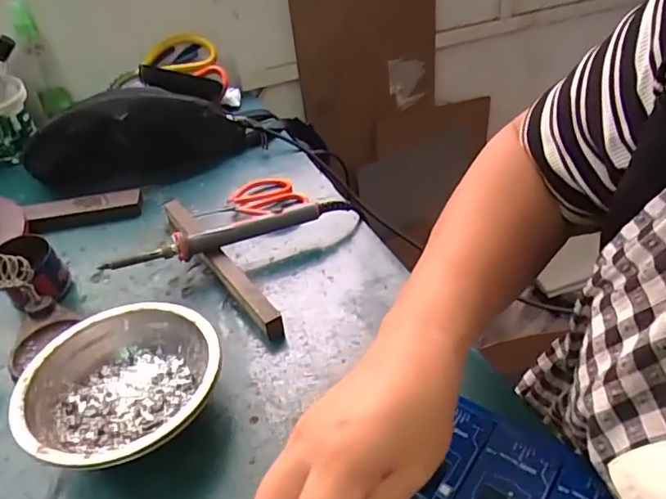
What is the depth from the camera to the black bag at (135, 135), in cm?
63.9
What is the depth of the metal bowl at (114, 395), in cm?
36.1
